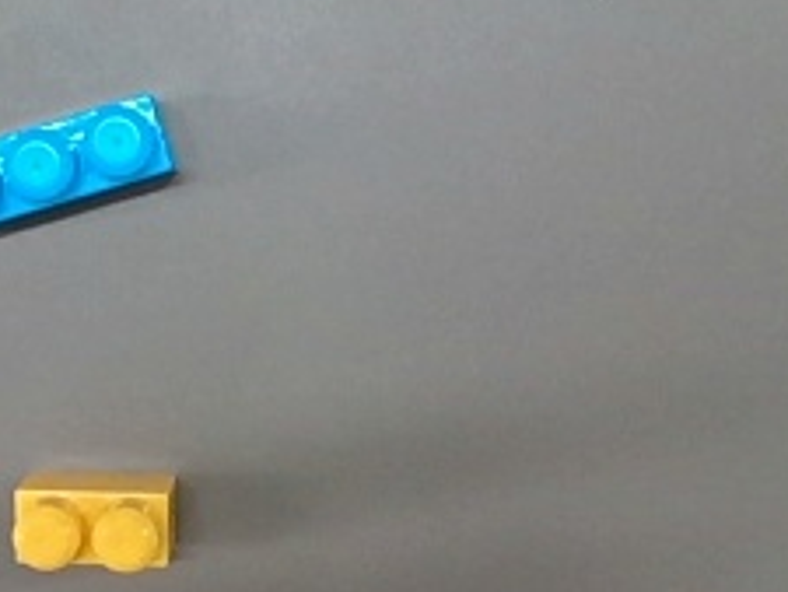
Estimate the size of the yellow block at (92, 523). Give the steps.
True size ≈ 6.3 cm
Edges: (15, 523), (173, 523)
Size in pixels = 173 - 15 = 158 px
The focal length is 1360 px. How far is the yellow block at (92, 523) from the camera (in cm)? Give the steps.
Depth = focal length * true size / size in pixels = 1360 * 6.3 / 158 = 54.2 cm
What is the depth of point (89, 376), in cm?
57.8
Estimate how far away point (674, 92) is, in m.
0.556
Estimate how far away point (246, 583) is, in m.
0.589
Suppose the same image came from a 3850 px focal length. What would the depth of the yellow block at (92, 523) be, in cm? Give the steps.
Depth = focal length * true size / size in pixels = 3850 * 6.3 / 158 = 153.5 cm
